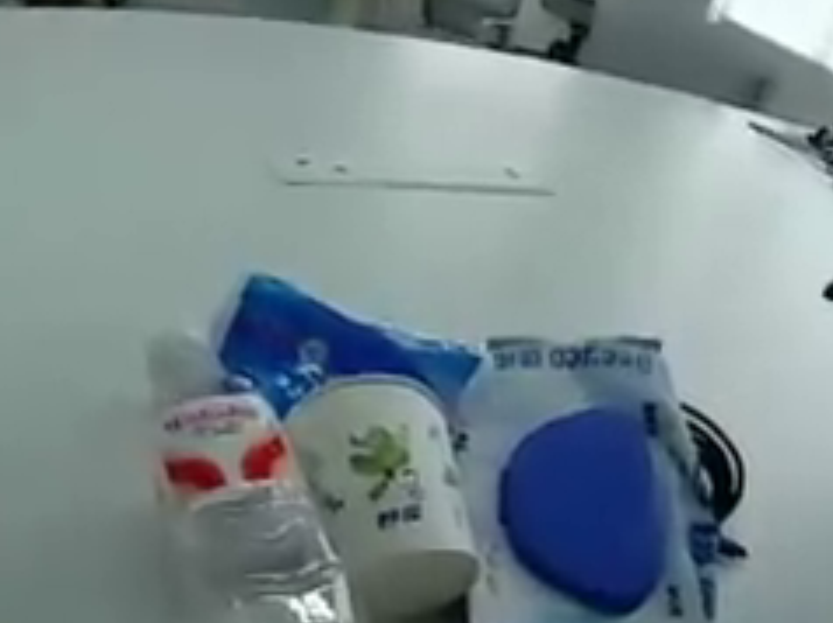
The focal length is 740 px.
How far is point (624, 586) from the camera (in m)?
0.302
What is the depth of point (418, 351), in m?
0.388
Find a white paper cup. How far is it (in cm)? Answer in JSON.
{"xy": [369, 439], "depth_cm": 27.9}
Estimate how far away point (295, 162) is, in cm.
62.3
